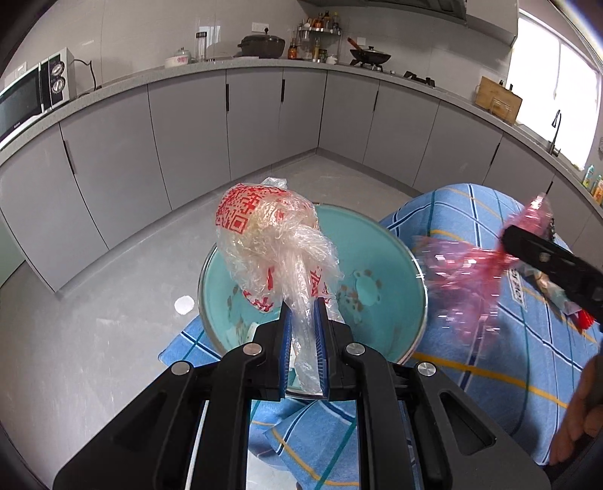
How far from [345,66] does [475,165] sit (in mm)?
1054

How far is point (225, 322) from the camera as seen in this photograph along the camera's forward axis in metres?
0.23

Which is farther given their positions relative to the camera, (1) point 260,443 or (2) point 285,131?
(2) point 285,131

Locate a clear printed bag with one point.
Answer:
(263, 234)

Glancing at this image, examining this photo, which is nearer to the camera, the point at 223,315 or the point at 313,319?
the point at 313,319

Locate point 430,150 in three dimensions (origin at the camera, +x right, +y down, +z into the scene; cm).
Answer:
(80.9, -61.4, 120.6)

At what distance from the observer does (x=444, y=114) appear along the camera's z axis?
39.88 inches

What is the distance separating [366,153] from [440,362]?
5.306ft

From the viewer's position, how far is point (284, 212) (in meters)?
0.11

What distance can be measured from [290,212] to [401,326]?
7.22 inches

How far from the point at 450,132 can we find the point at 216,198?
1.46m

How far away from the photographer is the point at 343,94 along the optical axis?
1.35 metres

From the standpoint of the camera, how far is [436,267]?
222 mm

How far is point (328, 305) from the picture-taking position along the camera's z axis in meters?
0.12

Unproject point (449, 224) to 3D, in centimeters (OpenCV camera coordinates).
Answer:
(19.5, -3.2, 26.3)

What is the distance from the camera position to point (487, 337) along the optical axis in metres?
0.15

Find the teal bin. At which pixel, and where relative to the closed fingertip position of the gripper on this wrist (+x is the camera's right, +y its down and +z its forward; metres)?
(384, 264), offset (0.102, -0.015, 0.145)

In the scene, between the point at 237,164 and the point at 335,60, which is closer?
the point at 237,164

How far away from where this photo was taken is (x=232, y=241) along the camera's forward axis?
108 millimetres
